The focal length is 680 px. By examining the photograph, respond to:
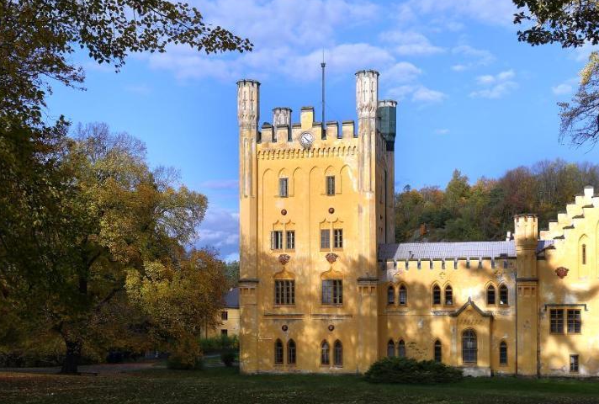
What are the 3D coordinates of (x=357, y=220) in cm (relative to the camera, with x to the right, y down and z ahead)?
(328, 107, 3876)

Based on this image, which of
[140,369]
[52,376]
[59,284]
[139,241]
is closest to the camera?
[59,284]

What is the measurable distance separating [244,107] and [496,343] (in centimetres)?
1980

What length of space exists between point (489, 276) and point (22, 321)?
943 inches

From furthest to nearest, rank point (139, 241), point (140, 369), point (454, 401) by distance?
point (140, 369) > point (139, 241) > point (454, 401)

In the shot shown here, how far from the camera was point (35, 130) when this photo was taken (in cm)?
925

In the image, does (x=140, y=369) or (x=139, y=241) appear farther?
(x=140, y=369)

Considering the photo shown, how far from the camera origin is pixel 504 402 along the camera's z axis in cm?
2258

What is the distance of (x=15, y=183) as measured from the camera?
889 cm

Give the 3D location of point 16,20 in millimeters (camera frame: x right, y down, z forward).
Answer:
(-4490, -2856, 11045)

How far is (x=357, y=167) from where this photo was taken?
39.1 meters

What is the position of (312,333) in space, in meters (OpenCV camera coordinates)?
(0.75, 7.56, 38.57)

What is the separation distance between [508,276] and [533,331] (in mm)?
3172

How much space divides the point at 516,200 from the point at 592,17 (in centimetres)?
6567

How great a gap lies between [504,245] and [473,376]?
7.80 metres

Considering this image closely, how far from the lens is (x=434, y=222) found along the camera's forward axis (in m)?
75.9

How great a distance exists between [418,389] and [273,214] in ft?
47.8

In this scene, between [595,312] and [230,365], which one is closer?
[595,312]

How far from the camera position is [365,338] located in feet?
123

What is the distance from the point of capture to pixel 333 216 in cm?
3918

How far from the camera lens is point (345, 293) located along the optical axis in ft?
126

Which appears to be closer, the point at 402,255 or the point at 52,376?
the point at 52,376

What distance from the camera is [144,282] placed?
35324 millimetres
